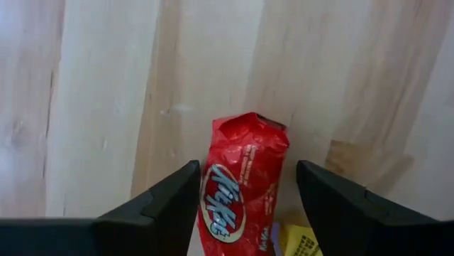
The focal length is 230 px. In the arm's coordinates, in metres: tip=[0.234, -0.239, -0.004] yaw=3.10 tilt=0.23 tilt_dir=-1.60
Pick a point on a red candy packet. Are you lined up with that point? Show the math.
Red candy packet: at (250, 141)
Going straight down, the gripper lands at: (250, 170)
Gap right in the image ≈ -0.002 m
Gap up in the image ≈ 0.017 m
Image right, in the arm's axes = (cos(yaw), sin(yaw)) = (cos(3.10), sin(3.10)) = (-0.999, 0.042)
Image up, in the arm's axes = (-sin(yaw), cos(yaw)) = (-0.042, -0.999)
Move = gap right · image right + gap up · image up = -0.002 · (-0.999, 0.042) + 0.017 · (-0.042, -0.999) = (0.001, -0.017) m
Goal = tip + move = (0.234, -0.239) + (0.001, -0.017) = (0.235, -0.256) m
Length of the move = √(0.001² + (-0.017)²) = 0.017 m
Lined up (within 0.02 m)? 0.017 < 0.02, so yes
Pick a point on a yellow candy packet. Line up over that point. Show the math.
Yellow candy packet: at (294, 239)
Going straight down, the gripper lands at: (250, 170)
Gap right in the image ≈ 0.020 m
Gap up in the image ≈ -0.031 m
Image right, in the arm's axes = (cos(yaw), sin(yaw)) = (cos(3.10), sin(3.10)) = (-0.999, 0.042)
Image up, in the arm's axes = (-sin(yaw), cos(yaw)) = (-0.042, -0.999)
Move = gap right · image right + gap up · image up = 0.020 · (-0.999, 0.042) + (-0.031) · (-0.042, -0.999) = (-0.019, 0.032) m
Goal = tip + move = (0.234, -0.239) + (-0.019, 0.032) = (0.215, -0.207) m
Length of the move = √((-0.019)² + 0.032²) = 0.037 m
Lined up already (within 0.02 m)? 0.037 ≥ 0.02, so no
